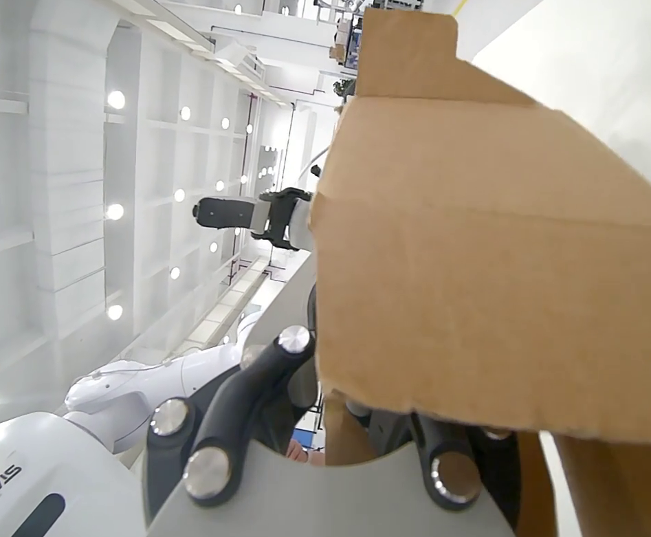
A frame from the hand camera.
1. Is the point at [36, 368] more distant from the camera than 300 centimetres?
Yes
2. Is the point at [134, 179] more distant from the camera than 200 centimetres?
Yes
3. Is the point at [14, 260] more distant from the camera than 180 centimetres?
Yes
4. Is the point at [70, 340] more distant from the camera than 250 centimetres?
Yes
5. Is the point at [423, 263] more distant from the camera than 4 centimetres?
Yes
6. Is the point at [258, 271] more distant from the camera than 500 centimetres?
Yes
